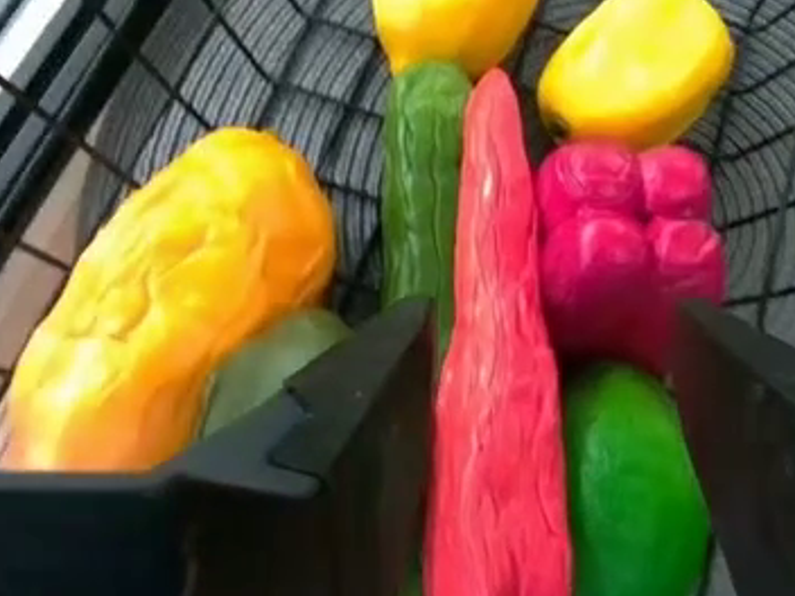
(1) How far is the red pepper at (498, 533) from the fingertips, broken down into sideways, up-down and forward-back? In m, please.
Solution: left 0.010 m; down 0.062 m; forward 0.024 m
